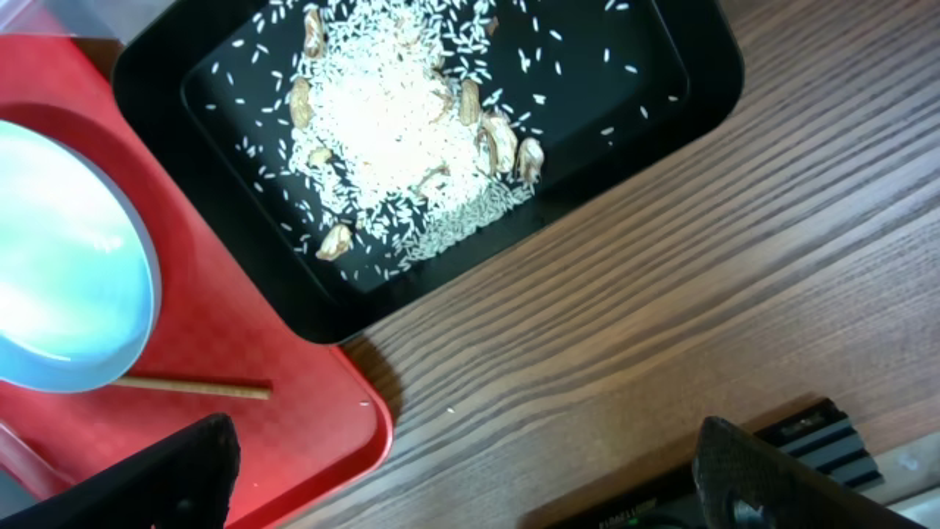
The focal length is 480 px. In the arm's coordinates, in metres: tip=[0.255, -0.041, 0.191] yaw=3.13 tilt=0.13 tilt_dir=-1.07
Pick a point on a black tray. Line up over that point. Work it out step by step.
Black tray: at (667, 36)
Going straight down, the gripper lands at: (489, 218)
Error right in the image ≈ 0.090 m
Error up in the image ≈ 0.099 m
Image right, in the arm's axes = (cos(yaw), sin(yaw)) = (cos(3.13), sin(3.13)) = (-1.000, 0.012)
Image up, in the arm's axes = (-sin(yaw), cos(yaw)) = (-0.012, -1.000)
Move = error right * image right + error up * image up = 0.090 * (-1.000, 0.012) + 0.099 * (-0.012, -1.000) = (-0.091, -0.098) m
New position = tip + move = (0.255, -0.041) + (-0.091, -0.098) = (0.164, -0.139) m
Distance to move = sqrt((-0.091)^2 + (-0.098)^2) = 0.134 m
Lined up already (within 0.02 m)? 0.134 >= 0.02, so no
